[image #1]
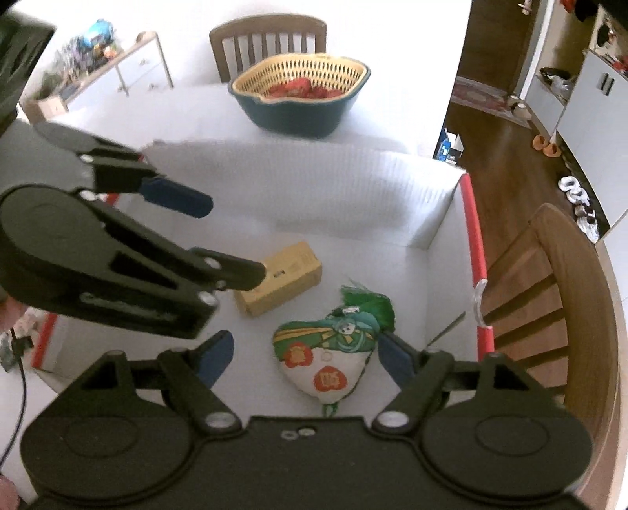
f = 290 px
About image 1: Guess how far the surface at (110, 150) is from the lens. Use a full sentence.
The distance between the lens and the surface at (110, 150) is 0.129 meters.

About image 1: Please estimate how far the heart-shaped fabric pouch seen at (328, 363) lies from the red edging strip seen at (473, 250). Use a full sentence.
The real-world distance between the heart-shaped fabric pouch seen at (328, 363) and the red edging strip seen at (473, 250) is approximately 0.121 meters.

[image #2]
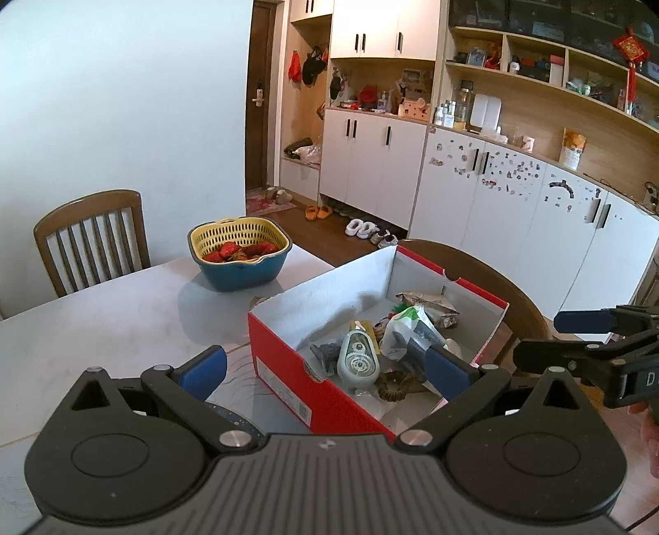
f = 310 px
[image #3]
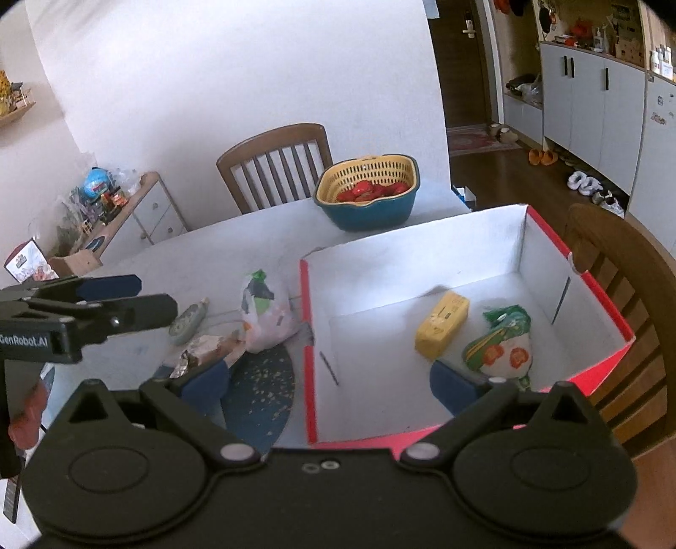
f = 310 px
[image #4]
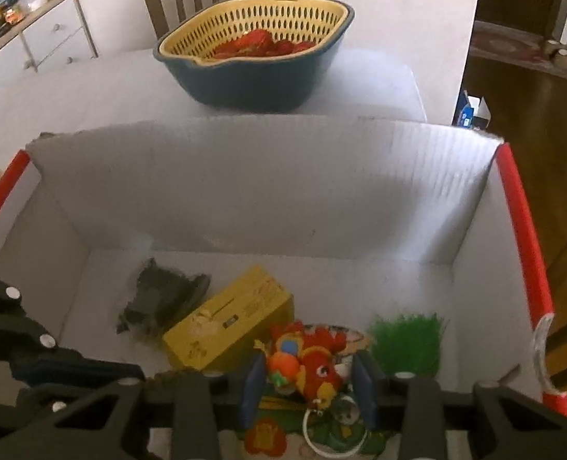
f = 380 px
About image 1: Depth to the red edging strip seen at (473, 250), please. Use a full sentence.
The red edging strip seen at (473, 250) is at a depth of 0.162 meters.

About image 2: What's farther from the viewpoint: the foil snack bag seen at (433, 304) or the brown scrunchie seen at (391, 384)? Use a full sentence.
When the foil snack bag seen at (433, 304) and the brown scrunchie seen at (391, 384) are compared by camera distance, the farther is the foil snack bag.

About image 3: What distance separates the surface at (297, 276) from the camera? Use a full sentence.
The surface at (297, 276) lies at roughly 0.501 meters from the camera.

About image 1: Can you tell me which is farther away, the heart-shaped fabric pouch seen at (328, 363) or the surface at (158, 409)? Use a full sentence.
When the heart-shaped fabric pouch seen at (328, 363) and the surface at (158, 409) are compared by camera distance, the farther is the heart-shaped fabric pouch seen at (328, 363).

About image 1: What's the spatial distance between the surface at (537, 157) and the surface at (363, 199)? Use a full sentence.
Between the surface at (537, 157) and the surface at (363, 199), the distance is 2.238 meters.

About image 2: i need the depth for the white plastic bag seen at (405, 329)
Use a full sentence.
Along the camera's viewing axis, the white plastic bag seen at (405, 329) is 0.360 meters out.

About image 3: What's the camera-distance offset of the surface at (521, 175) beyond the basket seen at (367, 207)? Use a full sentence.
Relative to the camera, the surface at (521, 175) is deeper than the basket seen at (367, 207) by 1.452 meters.

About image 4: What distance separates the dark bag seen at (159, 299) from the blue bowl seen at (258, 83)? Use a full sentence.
The blue bowl seen at (258, 83) lies at a distance from the dark bag seen at (159, 299) of about 0.200 meters.

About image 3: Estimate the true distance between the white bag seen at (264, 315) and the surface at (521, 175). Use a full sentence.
As the crow flies, the white bag seen at (264, 315) to the surface at (521, 175) is 2.296 meters.

